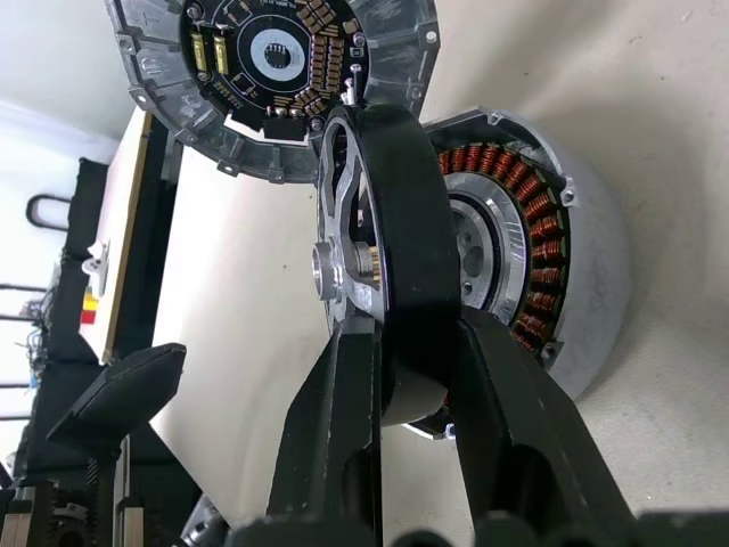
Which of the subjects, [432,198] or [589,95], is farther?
[589,95]

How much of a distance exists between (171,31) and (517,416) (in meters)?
0.122

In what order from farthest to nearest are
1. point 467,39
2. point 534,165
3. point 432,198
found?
point 467,39 > point 534,165 > point 432,198

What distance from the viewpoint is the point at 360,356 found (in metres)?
0.075

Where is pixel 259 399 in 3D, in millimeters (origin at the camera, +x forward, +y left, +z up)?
(271, 62, -74)

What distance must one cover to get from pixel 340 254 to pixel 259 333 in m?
0.183

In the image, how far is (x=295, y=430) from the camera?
2.56 inches

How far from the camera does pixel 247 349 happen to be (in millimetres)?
299

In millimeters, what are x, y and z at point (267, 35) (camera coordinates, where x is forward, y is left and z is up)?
(119, 25, 65)

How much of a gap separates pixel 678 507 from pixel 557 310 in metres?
0.049

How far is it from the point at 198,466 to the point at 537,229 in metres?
0.327

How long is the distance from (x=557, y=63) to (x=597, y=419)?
108 millimetres

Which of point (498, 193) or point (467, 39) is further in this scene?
point (467, 39)

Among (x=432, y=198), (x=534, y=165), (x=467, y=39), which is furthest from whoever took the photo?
(x=467, y=39)

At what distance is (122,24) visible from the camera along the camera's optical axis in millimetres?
113

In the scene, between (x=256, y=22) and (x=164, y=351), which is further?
(x=164, y=351)

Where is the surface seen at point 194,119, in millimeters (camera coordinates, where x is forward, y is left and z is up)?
(134, 51, 48)

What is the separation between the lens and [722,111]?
98 mm

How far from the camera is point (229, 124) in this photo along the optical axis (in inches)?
5.42

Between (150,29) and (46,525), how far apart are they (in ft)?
0.572

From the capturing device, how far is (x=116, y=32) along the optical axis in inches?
4.48

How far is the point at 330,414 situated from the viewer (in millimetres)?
64

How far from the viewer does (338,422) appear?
0.204 feet
